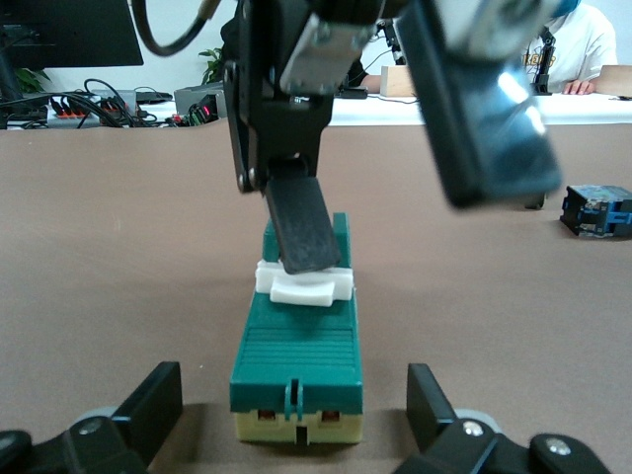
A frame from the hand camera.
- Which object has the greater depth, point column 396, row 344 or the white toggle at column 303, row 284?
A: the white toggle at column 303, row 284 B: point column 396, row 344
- B: point column 396, row 344
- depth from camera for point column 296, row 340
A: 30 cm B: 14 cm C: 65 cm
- B: 14 cm
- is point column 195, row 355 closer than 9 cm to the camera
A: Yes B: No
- B: No
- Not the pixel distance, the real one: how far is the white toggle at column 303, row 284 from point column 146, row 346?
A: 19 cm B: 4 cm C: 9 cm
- C: 9 cm
